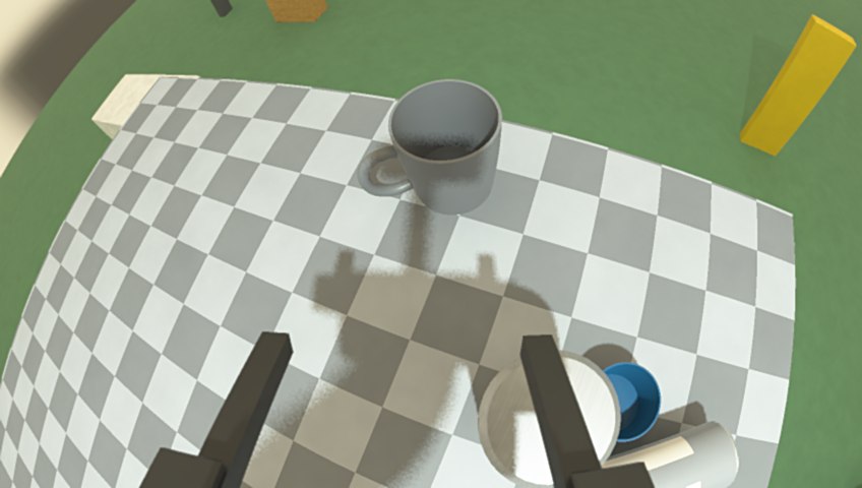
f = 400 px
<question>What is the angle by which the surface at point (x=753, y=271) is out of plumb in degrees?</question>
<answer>roughly 90 degrees</answer>
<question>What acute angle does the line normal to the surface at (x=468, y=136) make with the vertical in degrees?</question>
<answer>roughly 84 degrees</answer>
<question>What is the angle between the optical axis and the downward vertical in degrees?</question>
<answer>roughly 26 degrees</answer>
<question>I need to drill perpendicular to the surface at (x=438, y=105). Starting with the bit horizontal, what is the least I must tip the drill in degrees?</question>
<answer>roughly 3 degrees</answer>
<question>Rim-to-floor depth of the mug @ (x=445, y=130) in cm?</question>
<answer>roughly 7.7 cm</answer>
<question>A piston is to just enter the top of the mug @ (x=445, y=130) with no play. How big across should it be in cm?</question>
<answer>roughly 7.9 cm</answer>
